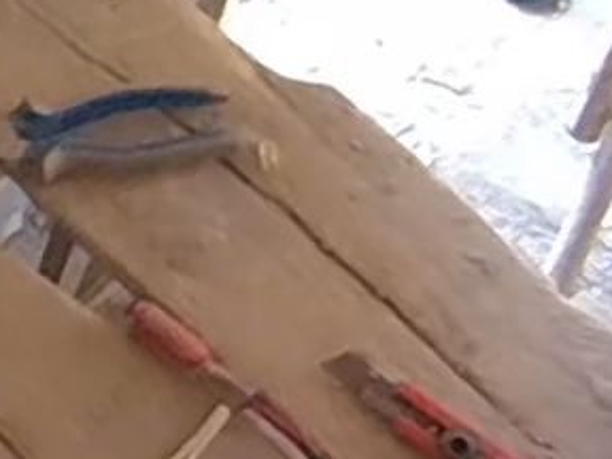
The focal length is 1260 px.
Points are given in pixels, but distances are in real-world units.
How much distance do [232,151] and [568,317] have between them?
0.721 ft

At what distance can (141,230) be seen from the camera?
743 millimetres

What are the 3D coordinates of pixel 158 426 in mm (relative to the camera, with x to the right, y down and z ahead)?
(-84, 112, 714)

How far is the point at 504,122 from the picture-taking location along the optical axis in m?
2.023

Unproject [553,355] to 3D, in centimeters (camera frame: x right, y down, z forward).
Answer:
(14.2, 7.3, 73.7)

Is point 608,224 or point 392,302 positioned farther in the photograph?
point 608,224

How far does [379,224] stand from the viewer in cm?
75.3

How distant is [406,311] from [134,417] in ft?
0.557

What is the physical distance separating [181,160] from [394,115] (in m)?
1.304

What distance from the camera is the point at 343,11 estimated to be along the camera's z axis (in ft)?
6.599

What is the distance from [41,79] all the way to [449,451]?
334mm

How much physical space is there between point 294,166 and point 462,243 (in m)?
0.109

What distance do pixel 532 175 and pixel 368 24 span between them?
13.80 inches

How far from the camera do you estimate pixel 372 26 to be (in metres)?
2.014

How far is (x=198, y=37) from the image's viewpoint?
0.783m

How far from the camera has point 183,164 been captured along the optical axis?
760mm

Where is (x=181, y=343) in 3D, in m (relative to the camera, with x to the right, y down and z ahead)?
(-0.072, 0.066, 0.724)

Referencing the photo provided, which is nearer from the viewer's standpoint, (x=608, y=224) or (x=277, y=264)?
(x=277, y=264)

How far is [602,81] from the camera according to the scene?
1.707 metres

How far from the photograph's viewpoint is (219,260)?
0.742 meters

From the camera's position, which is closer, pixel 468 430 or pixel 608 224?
pixel 468 430
